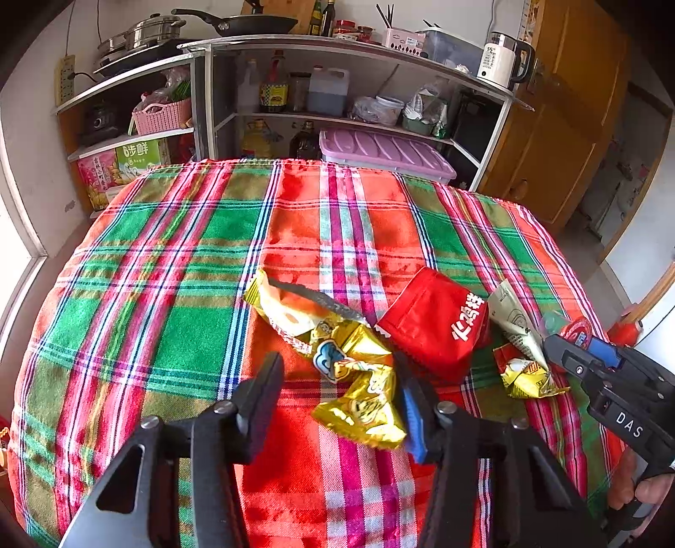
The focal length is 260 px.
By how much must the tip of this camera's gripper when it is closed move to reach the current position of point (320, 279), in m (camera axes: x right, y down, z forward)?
(-0.008, -0.041, 0.037)

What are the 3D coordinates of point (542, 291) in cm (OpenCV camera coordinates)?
(21.4, 0.1, 20.2)

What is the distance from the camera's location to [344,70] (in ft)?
2.488

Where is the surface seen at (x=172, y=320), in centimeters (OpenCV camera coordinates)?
(-9.6, 1.8, 13.4)

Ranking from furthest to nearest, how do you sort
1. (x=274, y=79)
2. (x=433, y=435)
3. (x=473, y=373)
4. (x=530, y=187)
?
(x=530, y=187)
(x=274, y=79)
(x=473, y=373)
(x=433, y=435)

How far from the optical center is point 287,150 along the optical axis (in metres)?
1.052

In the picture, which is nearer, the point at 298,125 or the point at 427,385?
the point at 427,385

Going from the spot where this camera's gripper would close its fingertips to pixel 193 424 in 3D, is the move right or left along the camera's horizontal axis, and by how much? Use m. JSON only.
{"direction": "left", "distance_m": 0.043}

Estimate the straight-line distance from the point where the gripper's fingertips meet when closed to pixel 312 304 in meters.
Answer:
0.032

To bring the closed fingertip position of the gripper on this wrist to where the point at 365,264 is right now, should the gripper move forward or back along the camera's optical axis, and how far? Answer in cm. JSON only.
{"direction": "forward", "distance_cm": 5.1}

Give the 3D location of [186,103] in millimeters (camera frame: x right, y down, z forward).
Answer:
(-459, -583, 557)

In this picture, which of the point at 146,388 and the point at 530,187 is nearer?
the point at 146,388

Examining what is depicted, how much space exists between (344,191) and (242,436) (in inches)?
8.81

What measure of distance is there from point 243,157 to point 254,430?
1.222 meters

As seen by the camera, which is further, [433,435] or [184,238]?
[184,238]

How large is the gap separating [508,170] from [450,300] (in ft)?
3.902

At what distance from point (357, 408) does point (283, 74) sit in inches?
44.41

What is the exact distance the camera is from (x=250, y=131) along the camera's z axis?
3.128 ft

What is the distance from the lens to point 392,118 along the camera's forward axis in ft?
2.964

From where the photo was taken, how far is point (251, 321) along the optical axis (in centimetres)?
14.1

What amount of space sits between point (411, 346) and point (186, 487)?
0.429 feet

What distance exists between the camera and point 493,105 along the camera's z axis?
802mm

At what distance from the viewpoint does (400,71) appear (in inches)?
33.15

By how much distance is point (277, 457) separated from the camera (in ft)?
0.320

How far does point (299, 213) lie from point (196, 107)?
0.727 m

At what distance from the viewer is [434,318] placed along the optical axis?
13.2 centimetres

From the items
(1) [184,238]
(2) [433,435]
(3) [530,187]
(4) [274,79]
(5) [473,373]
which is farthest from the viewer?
(3) [530,187]
